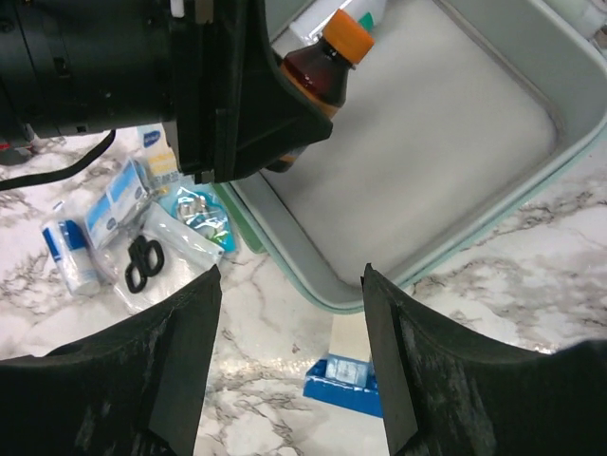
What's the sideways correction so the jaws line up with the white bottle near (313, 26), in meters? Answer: right: 0.014 meters
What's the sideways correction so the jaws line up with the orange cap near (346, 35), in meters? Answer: right: 0.030 meters
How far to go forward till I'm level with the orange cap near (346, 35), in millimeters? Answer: 133 millimeters
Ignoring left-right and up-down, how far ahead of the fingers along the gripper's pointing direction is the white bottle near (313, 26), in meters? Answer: 0.228 meters
